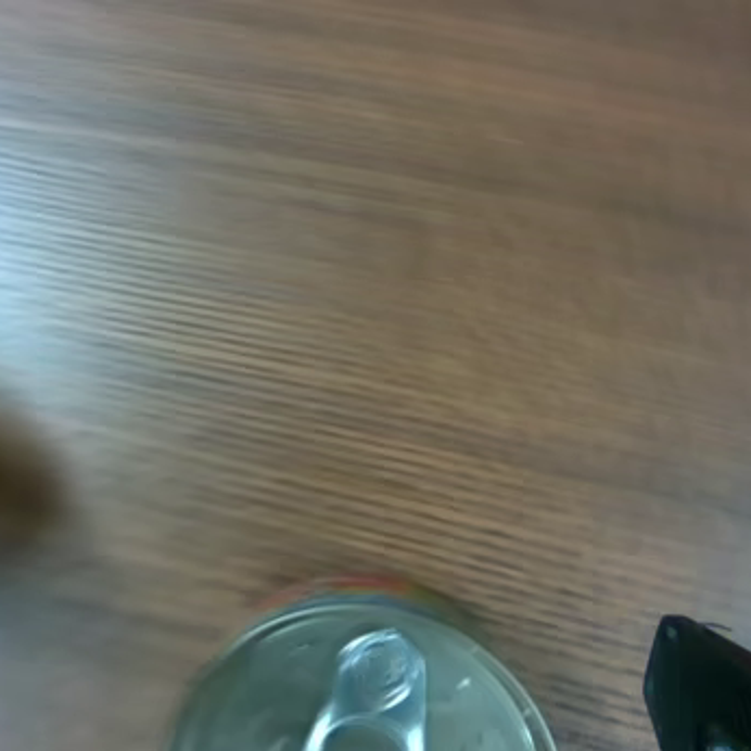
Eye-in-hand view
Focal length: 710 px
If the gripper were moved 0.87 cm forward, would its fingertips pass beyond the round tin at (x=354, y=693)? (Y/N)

N

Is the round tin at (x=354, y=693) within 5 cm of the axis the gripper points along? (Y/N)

Y

